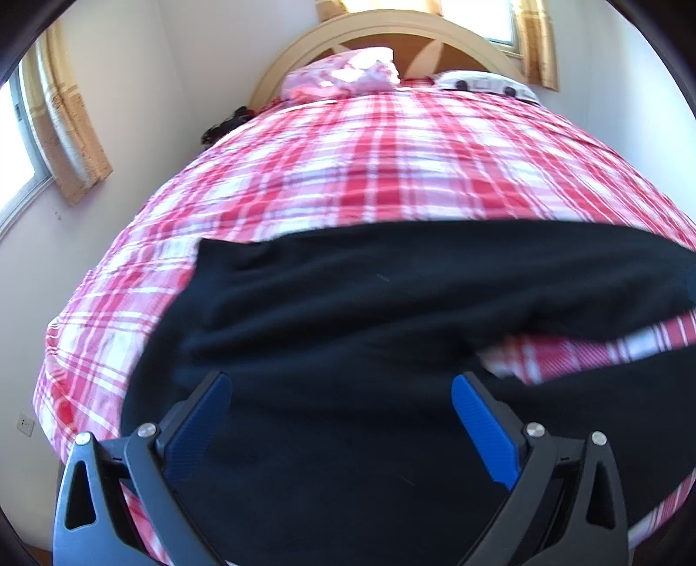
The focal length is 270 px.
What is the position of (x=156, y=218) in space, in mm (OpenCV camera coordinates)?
(-352, -152, 407)

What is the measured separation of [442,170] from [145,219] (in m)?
0.548

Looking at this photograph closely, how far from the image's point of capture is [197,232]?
32.3cm

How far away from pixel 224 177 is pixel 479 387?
52.7cm

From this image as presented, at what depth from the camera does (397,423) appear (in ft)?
0.408

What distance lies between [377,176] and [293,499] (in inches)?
13.93

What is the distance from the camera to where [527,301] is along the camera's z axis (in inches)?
5.41

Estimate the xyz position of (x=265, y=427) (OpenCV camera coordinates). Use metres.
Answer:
(-0.042, 0.073, 0.133)

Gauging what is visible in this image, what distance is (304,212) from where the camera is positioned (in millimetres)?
301

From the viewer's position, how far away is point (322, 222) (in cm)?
28.2

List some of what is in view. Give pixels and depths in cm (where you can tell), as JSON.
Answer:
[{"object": "pink pillow", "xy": [343, 74], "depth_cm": 87.0}, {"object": "white patterned pillow", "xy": [487, 82]}, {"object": "rounded wooden headboard", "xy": [374, 31]}]

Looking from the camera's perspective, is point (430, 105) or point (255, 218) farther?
point (430, 105)

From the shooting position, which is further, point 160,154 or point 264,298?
point 160,154

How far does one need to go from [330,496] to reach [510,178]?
16.38 inches

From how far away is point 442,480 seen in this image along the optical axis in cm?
10.4

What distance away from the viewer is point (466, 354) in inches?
5.73

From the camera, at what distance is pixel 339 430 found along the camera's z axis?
0.415ft

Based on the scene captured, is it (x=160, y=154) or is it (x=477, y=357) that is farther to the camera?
(x=160, y=154)
